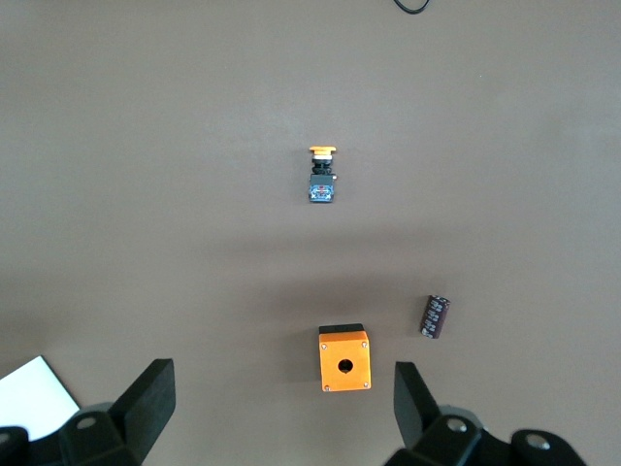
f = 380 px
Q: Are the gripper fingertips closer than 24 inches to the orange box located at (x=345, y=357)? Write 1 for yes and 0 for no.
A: 1
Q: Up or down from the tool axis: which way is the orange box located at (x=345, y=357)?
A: down
